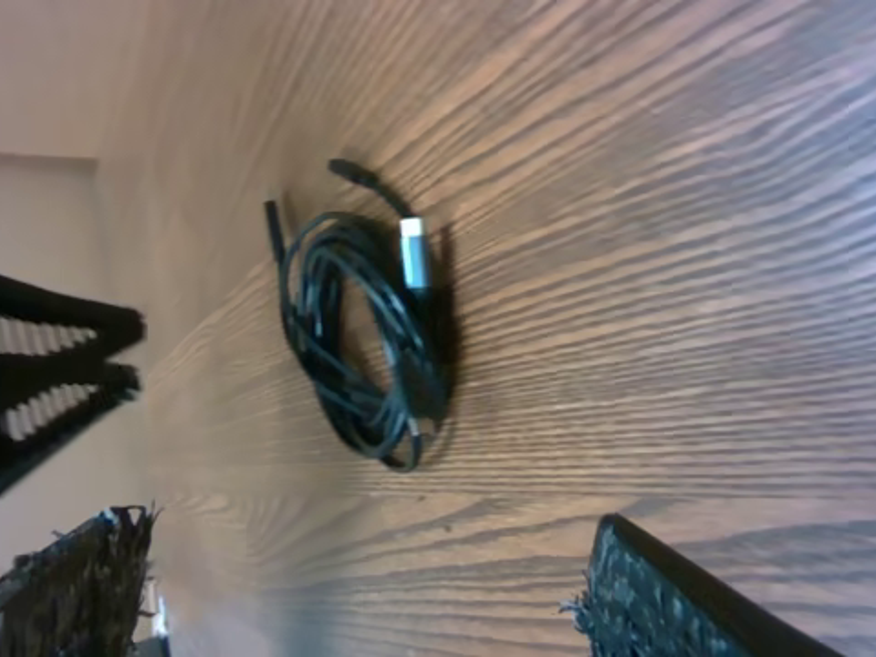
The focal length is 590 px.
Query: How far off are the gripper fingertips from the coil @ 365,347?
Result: 22.0 centimetres
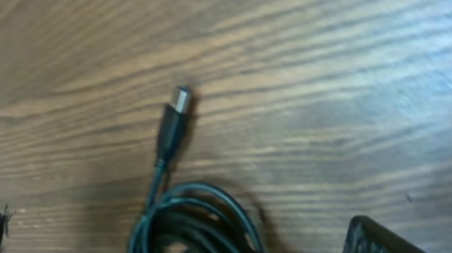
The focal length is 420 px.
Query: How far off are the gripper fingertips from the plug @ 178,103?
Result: 14.9 centimetres
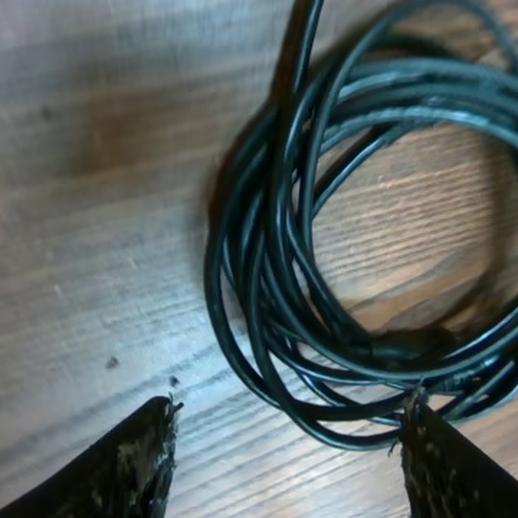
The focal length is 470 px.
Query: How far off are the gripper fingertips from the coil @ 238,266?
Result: 5.8 centimetres
